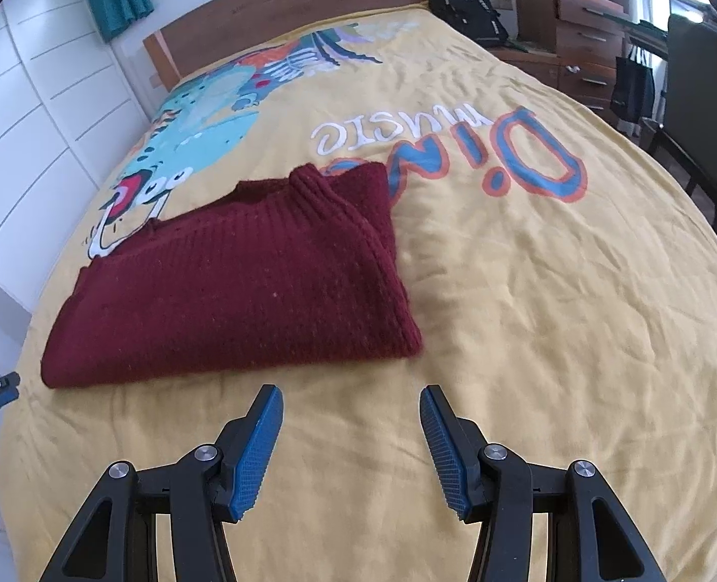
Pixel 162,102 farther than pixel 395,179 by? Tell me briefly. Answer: 105.2 cm.
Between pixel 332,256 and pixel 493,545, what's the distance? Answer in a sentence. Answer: It's about 21.4 cm.
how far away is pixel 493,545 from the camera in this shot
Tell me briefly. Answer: Around 4.2 cm.
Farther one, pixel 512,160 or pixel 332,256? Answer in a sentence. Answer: Pixel 512,160 is farther.
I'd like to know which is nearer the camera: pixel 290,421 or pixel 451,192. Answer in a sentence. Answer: Pixel 290,421 is nearer.
